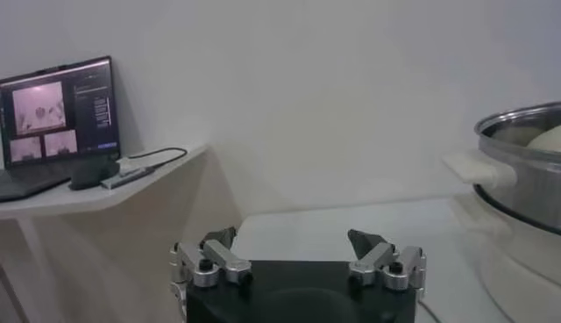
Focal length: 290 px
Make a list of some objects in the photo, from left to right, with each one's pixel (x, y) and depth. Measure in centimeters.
1. black laptop: [53, 120]; 76.1 cm
2. black computer mouse: [89, 173]; 48.2 cm
3. white electric pot: [520, 268]; 29.7 cm
4. white round food: [550, 139]; 37.0 cm

